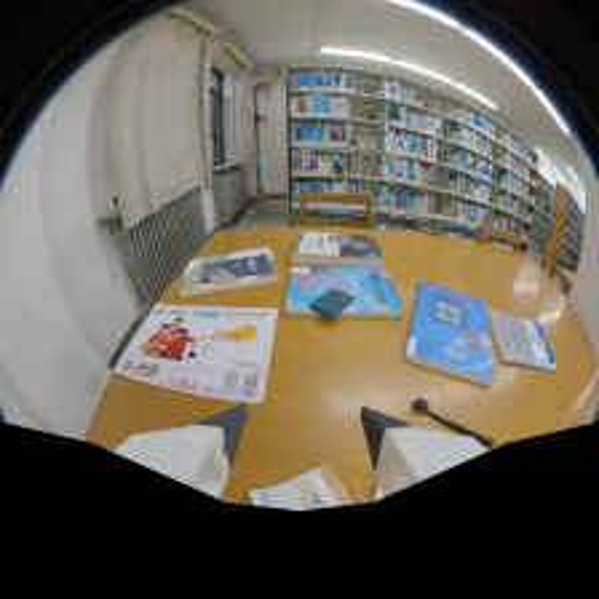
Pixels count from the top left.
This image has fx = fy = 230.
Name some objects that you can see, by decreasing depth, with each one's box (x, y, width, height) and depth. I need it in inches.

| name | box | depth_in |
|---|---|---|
| beige curtain | [233, 70, 24, 98] | 123.2 |
| radiator | [211, 168, 38, 57] | 120.2 |
| radiator | [99, 190, 110, 123] | 56.0 |
| white book | [291, 233, 91, 34] | 26.7 |
| gray book | [179, 246, 99, 51] | 24.1 |
| blue book | [286, 267, 118, 51] | 20.1 |
| dark blue notebook | [310, 289, 46, 29] | 18.9 |
| blue book | [406, 281, 89, 104] | 16.4 |
| white poster | [115, 305, 163, 99] | 15.7 |
| white book | [249, 463, 107, 48] | 8.2 |

